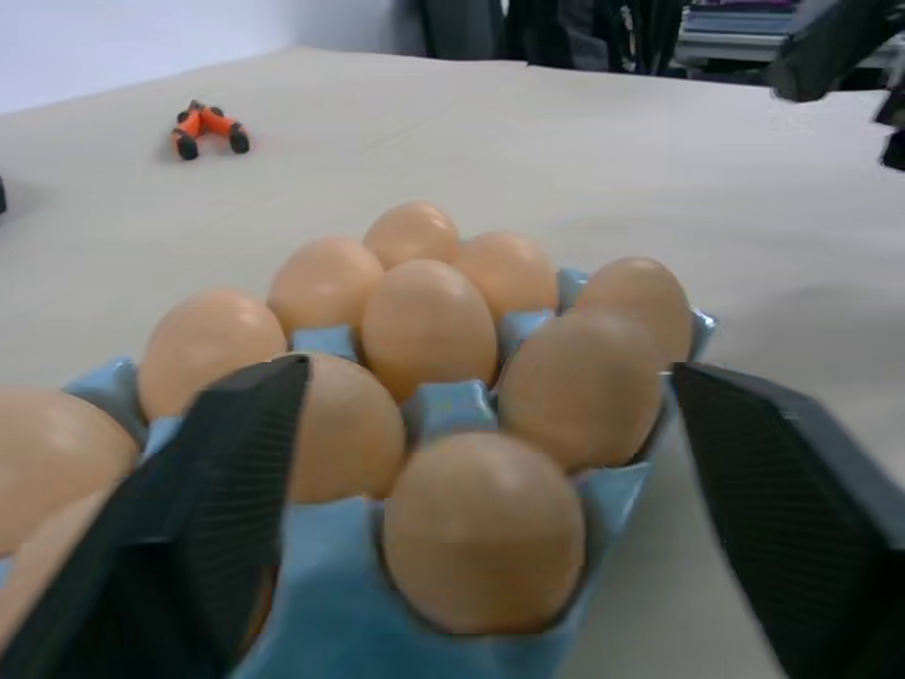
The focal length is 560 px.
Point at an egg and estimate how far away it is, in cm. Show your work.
Location: (481, 531)
Edges: (381, 532), (586, 532)
Apparent span = 586 - 381 = 205 px
Actual span ≈ 4.0 cm
Distance from the camera = focal length * actual span / apparent span = 560 * 4.0 / 205 = 10.9 cm
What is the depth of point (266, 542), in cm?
8.1
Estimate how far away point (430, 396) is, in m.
0.144
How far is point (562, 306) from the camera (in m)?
0.192
